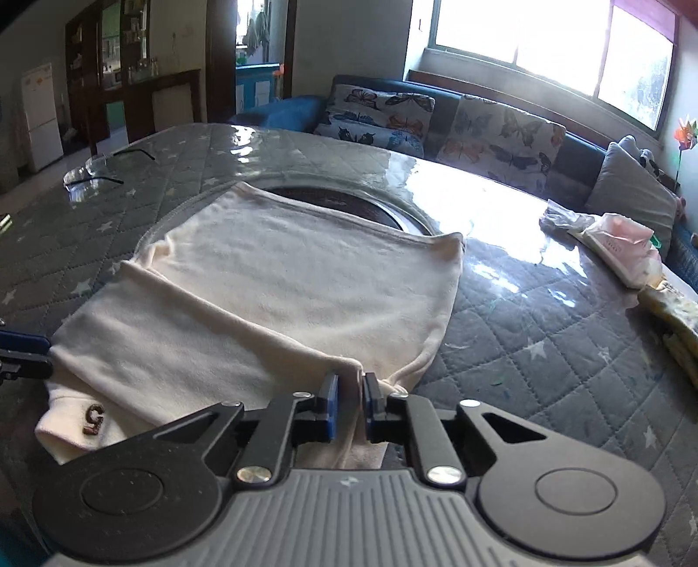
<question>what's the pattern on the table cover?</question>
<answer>It has a quilted diamond pattern with small light stars.</answer>
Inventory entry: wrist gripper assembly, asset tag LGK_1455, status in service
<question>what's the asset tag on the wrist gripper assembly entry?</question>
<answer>The asset tag is LGK_1455.</answer>
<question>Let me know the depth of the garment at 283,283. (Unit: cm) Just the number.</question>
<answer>26.6</answer>
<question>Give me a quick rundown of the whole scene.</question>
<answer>A folded cream cloth item lies on a table with a dark quilted cover, with a black gripper in the foreground. Glasses and some plastic-wrapped items are also on the table. Behind it are a blue sofa with cushions, a bright window and a doorway into another room.</answer>
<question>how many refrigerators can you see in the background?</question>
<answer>Just one.</answer>
